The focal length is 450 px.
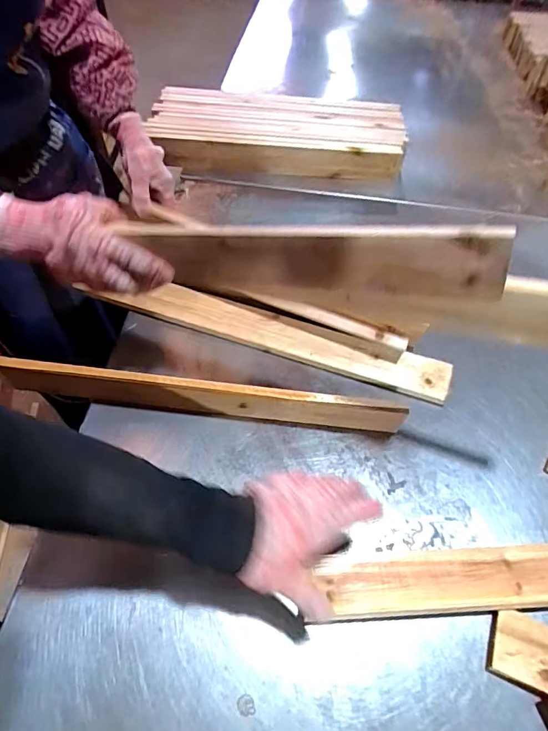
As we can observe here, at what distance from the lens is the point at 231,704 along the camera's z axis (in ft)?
1.349

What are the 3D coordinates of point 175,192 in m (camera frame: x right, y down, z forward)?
(-0.178, -0.314, 0.806)

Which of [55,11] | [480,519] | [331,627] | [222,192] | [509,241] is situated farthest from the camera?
[222,192]

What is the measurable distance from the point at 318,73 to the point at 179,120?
2.260 ft

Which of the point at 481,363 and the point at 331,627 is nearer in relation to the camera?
the point at 331,627

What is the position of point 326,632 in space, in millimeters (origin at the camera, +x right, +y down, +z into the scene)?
(52, 265, 442)

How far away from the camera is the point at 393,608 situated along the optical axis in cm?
43.5

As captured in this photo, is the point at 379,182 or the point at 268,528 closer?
the point at 268,528

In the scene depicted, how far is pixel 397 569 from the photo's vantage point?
1.514 feet

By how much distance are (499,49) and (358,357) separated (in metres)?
1.130

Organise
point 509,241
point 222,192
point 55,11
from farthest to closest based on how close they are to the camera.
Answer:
point 222,192
point 55,11
point 509,241

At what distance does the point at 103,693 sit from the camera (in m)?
0.414

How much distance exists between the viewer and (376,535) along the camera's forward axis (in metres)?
0.499

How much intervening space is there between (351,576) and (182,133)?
0.806 meters

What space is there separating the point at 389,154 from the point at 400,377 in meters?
0.450

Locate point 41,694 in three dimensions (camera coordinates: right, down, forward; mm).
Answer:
(-212, 300, 407)

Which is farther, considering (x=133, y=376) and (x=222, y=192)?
(x=222, y=192)

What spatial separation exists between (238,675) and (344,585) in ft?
0.429

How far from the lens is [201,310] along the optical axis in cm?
65.3

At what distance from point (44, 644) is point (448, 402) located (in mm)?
530

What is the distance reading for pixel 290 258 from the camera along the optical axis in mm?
400

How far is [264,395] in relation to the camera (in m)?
0.529

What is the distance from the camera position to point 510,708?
417 mm
